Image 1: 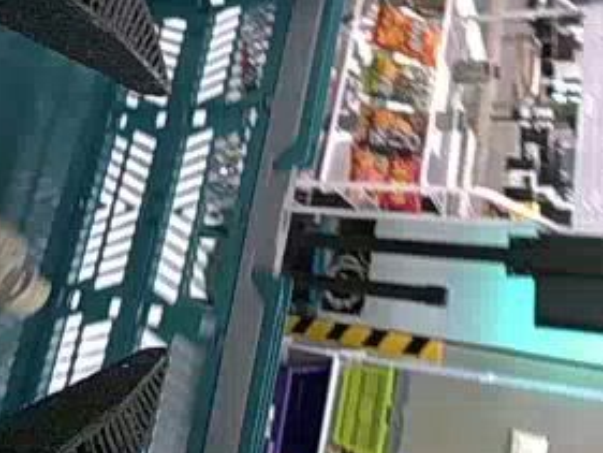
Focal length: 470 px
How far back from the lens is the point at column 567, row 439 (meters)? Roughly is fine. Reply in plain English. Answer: I'd say 1.62 m.
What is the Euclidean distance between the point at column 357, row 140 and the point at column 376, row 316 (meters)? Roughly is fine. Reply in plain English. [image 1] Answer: Close to 1.01 m.
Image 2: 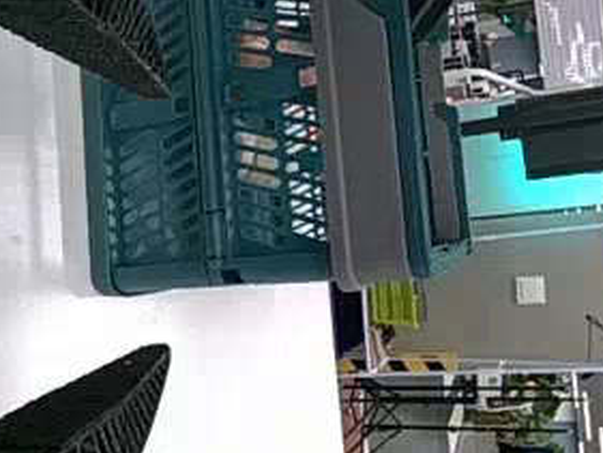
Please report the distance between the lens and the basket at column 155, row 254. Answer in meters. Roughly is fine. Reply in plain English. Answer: I'd say 0.35 m.
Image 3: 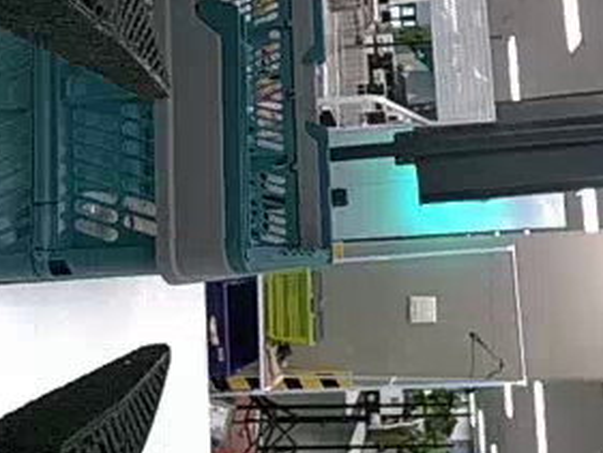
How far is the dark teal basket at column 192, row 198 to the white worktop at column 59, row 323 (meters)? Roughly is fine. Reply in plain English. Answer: About 0.27 m, straight-line.
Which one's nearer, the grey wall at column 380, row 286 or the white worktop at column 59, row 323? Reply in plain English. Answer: The white worktop.
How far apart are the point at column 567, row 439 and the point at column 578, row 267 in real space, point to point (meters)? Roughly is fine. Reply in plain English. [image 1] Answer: Somewhere around 0.92 m.
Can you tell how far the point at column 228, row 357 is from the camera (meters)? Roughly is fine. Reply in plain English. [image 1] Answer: The point at column 228, row 357 sits about 0.35 m away.
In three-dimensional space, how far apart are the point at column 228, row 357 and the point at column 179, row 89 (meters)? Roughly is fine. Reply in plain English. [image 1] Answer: The distance is about 0.24 m.
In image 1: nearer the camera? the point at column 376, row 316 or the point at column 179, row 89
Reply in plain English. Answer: It looks like the point at column 179, row 89 is nearer.
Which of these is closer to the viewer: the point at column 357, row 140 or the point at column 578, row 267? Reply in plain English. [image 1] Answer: The point at column 578, row 267, I think.
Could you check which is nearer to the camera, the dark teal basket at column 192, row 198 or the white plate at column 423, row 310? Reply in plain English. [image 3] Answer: Should be the dark teal basket.
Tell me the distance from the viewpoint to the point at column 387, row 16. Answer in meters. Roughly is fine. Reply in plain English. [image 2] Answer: 0.27 m or so.
